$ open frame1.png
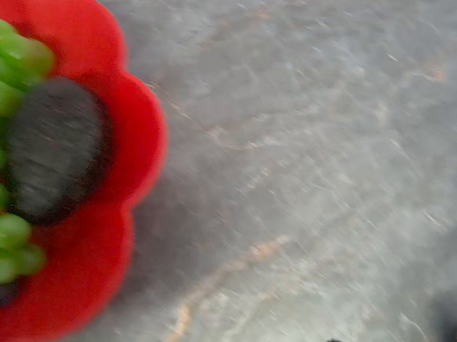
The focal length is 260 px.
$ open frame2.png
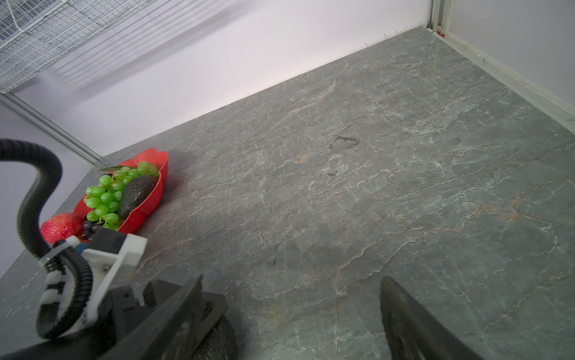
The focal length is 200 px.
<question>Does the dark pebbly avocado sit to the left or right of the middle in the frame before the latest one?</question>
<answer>Left.</answer>
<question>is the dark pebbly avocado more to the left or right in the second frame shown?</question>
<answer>Left.</answer>
